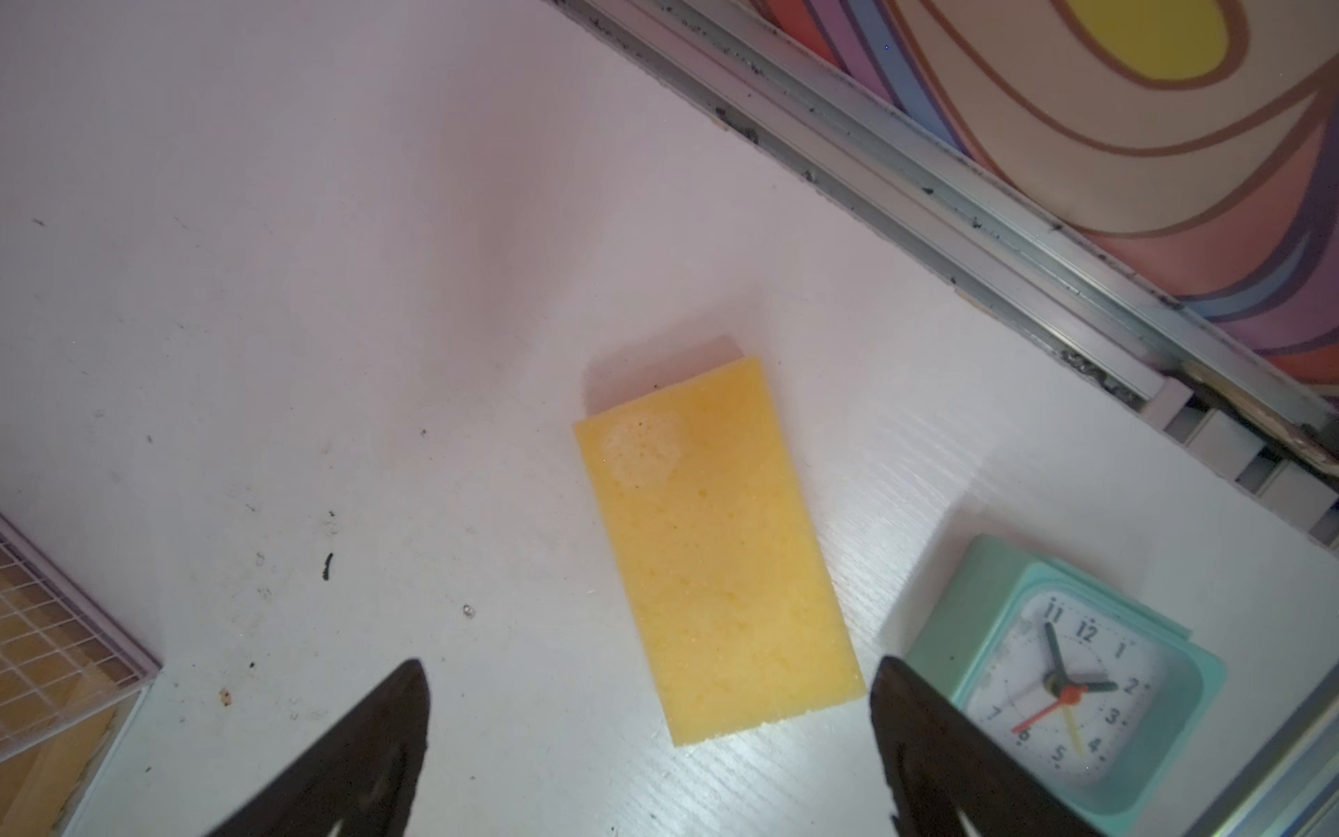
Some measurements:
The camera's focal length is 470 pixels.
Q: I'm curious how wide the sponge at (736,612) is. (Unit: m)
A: roughly 0.068 meters
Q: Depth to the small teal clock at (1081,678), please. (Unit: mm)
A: The camera is 140 millimeters from the small teal clock at (1081,678).
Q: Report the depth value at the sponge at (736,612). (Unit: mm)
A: I'd estimate 162 millimeters.
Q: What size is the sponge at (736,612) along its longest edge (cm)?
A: My estimate is 11.4 centimeters.
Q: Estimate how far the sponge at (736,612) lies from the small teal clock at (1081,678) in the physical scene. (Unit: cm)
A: Estimated: 10.2 centimeters.
